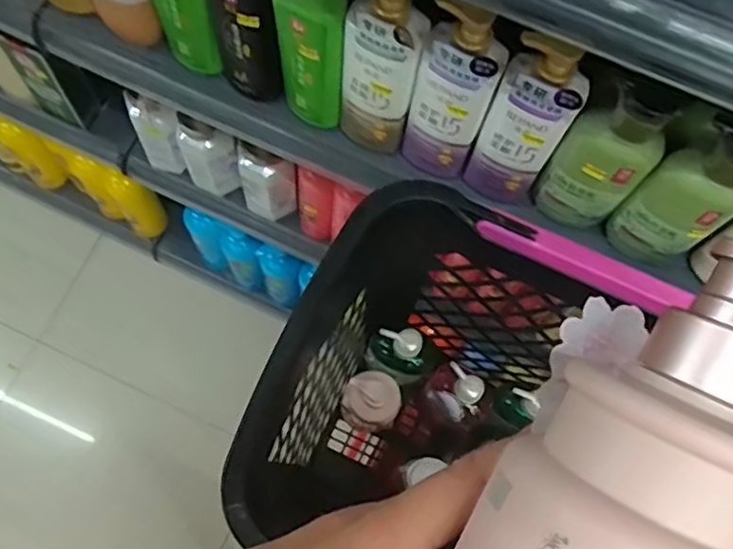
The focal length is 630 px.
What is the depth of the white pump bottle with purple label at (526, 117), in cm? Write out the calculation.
Edge pixels: (564, 41), (496, 200)
Actual size: about 16.7 cm
Apparent size = sqrt((564 - 496)^2 + (200 - 41)^2) = 173 px
Depth = focal length * actual size / apparent size = 630 * 16.7 / 173 = 60.8 cm
